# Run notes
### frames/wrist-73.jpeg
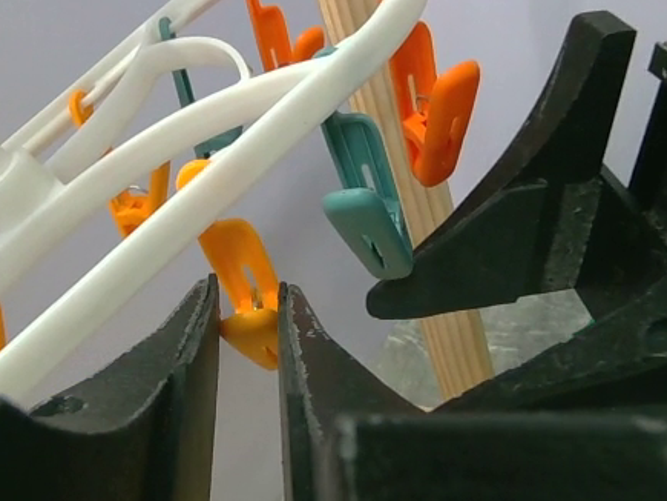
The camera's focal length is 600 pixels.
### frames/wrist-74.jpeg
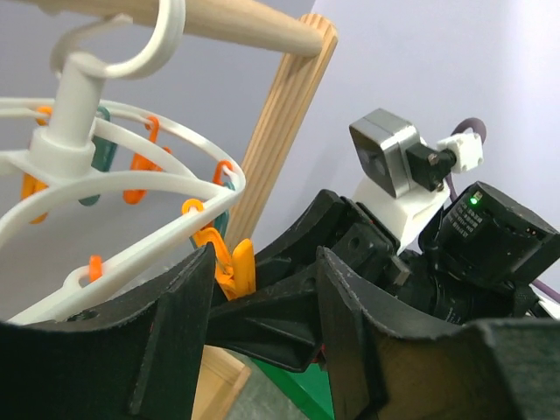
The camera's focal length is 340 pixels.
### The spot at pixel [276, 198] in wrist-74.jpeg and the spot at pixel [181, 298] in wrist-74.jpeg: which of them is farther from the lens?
The spot at pixel [276, 198] in wrist-74.jpeg.

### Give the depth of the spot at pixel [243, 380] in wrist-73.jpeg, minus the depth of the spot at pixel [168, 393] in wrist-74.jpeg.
50.2 cm.

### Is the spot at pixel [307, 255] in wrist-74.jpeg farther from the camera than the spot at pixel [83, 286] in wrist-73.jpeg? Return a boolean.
True

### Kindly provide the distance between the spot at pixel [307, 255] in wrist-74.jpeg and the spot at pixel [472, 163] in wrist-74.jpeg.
About 11.1 cm.

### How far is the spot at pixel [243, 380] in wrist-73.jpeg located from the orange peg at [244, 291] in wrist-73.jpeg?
About 45.0 cm.

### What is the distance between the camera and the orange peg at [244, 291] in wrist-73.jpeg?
About 16.1 cm.

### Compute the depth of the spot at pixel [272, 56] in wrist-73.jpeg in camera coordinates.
About 24.1 cm.

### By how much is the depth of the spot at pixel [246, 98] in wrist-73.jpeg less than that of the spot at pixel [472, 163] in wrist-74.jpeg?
2.6 cm.

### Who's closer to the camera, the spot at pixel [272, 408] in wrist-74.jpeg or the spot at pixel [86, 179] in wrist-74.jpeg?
The spot at pixel [86, 179] in wrist-74.jpeg.

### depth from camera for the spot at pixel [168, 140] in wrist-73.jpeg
About 15.9 cm.

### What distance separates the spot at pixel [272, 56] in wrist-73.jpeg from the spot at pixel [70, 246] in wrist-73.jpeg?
About 27.4 cm.

